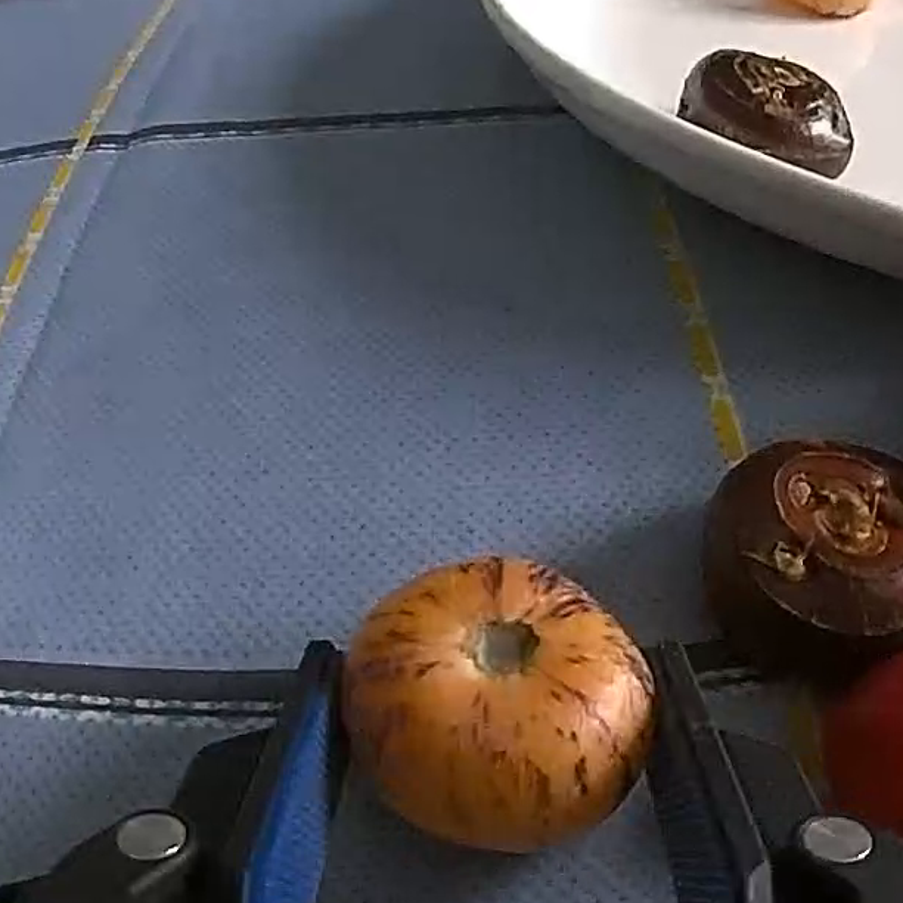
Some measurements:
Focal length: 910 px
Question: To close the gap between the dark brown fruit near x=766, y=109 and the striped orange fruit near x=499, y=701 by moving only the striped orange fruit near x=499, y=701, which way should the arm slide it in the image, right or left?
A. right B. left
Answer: A.

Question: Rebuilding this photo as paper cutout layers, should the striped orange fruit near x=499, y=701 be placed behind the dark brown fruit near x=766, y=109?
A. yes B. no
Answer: B.

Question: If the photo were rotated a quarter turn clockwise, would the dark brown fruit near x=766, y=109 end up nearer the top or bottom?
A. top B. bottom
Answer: B.

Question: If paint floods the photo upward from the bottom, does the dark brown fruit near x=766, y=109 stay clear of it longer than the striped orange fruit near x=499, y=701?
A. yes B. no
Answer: A.

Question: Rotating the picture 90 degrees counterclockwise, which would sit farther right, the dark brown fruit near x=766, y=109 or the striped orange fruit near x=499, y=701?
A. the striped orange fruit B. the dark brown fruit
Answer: A.

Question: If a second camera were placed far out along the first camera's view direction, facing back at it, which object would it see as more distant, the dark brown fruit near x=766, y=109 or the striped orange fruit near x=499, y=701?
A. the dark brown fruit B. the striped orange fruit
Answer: B.

